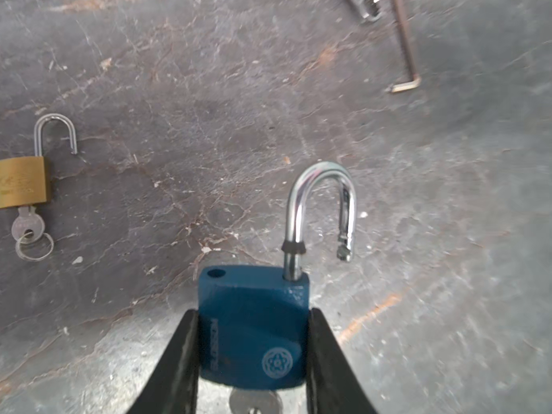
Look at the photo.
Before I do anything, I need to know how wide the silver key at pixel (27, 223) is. 16 millimetres
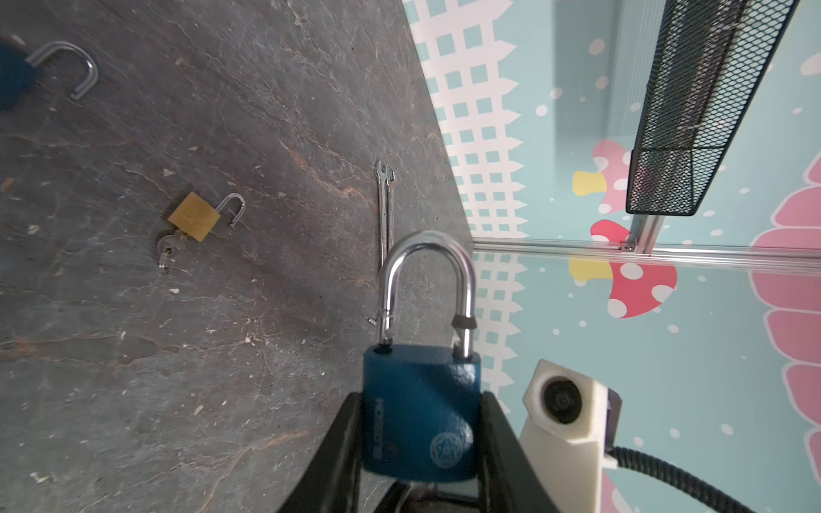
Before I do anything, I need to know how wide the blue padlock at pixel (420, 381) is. 36 millimetres
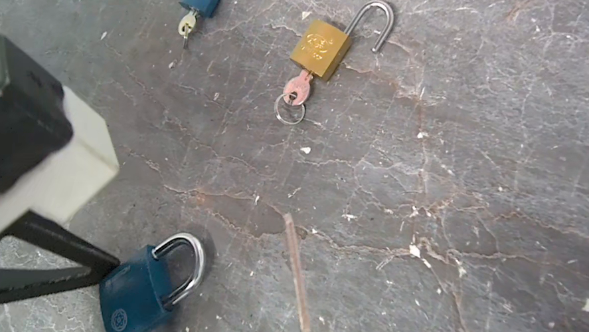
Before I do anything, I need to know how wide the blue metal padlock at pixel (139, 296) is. 34 millimetres
